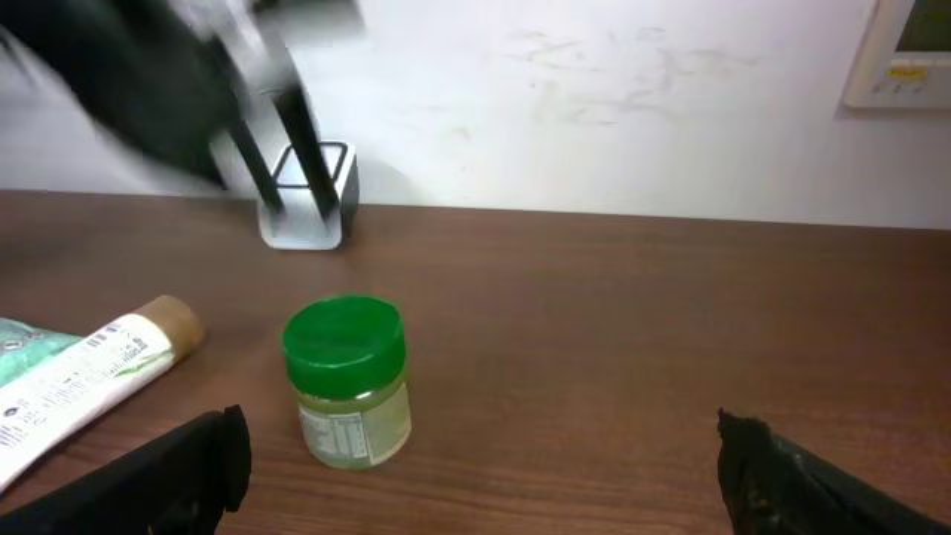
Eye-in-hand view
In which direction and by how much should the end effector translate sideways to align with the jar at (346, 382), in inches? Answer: 2.5 in left
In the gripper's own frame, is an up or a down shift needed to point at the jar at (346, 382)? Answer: down
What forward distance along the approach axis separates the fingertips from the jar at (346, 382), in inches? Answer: approx. 5.0 in
